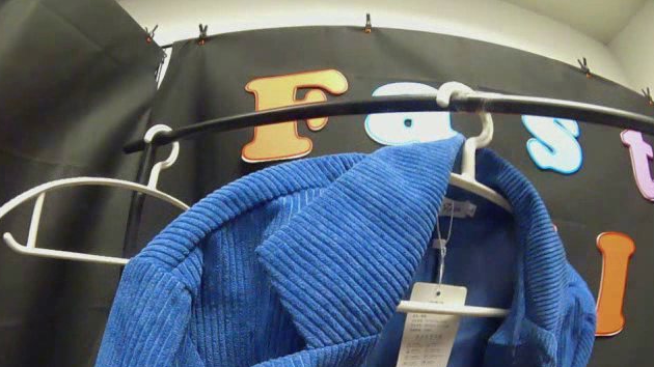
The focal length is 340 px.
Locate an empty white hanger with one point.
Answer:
(70, 220)

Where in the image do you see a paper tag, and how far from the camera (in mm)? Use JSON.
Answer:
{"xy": [425, 339], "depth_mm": 202}

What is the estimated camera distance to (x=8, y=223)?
40.5 centimetres

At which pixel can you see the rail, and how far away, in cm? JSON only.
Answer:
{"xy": [453, 106], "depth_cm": 24.5}

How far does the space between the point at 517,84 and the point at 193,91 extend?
3.015 feet

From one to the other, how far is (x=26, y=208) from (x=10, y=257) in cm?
11.5

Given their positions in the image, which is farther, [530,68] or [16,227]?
[530,68]

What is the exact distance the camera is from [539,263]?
0.191 metres

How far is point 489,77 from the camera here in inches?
32.26

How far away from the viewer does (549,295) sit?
0.579ft

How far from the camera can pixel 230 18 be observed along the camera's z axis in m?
1.028

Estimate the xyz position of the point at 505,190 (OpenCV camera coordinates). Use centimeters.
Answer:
(13.1, -0.2, 22.2)

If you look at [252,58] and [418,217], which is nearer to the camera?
[418,217]

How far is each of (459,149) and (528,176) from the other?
1.984ft

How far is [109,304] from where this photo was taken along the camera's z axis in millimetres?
610

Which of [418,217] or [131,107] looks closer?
[418,217]

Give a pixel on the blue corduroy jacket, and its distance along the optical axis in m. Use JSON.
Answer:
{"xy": [245, 297], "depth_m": 0.138}

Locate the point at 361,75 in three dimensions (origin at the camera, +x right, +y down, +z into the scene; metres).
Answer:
(0.098, -0.337, 0.854)

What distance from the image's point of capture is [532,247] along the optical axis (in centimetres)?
19.9

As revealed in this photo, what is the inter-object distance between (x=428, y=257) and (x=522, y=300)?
8.0 centimetres

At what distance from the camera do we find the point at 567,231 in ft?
2.077
